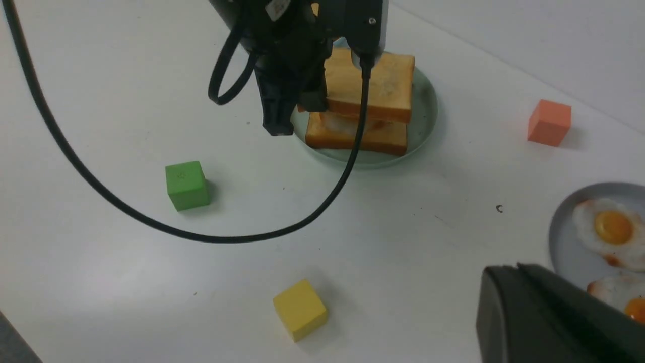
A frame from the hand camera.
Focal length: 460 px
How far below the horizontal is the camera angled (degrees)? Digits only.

57

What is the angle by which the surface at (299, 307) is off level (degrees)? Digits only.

0

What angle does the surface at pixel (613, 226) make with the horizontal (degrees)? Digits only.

5

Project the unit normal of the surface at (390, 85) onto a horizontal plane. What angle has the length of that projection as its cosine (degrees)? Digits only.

89

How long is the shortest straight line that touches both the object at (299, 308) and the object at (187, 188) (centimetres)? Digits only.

13.6

